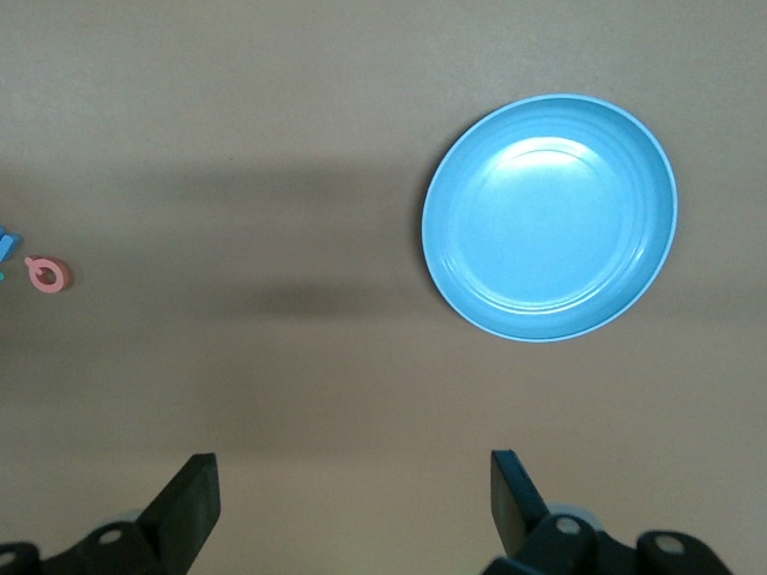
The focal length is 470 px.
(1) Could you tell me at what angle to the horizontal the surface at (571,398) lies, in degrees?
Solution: about 0 deg
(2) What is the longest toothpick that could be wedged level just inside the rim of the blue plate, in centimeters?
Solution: about 18.9 centimeters
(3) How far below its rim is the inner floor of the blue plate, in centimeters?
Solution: about 2.1 centimeters
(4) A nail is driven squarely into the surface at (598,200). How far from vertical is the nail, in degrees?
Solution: about 3 deg
